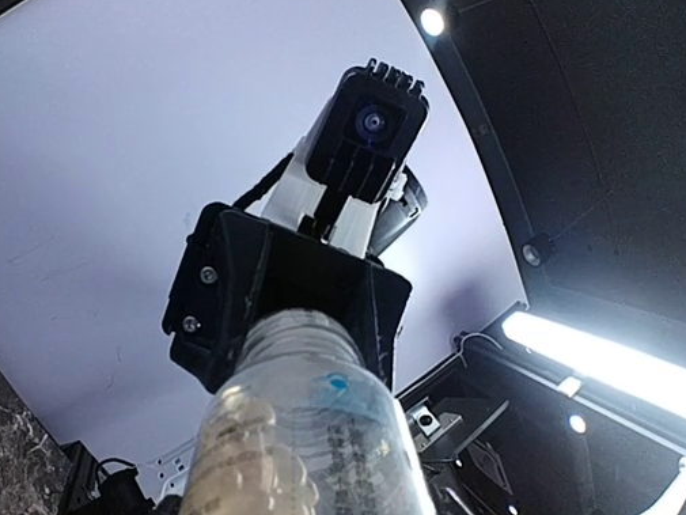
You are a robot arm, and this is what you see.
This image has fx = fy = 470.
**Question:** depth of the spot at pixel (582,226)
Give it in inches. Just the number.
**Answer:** 117.4

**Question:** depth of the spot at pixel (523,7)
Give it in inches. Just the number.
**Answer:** 100.9

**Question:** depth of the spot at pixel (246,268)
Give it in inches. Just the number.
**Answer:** 6.2

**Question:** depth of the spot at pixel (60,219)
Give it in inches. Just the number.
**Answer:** 25.5

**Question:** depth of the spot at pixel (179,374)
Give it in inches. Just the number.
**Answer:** 29.8

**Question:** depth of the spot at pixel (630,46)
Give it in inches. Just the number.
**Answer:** 80.5

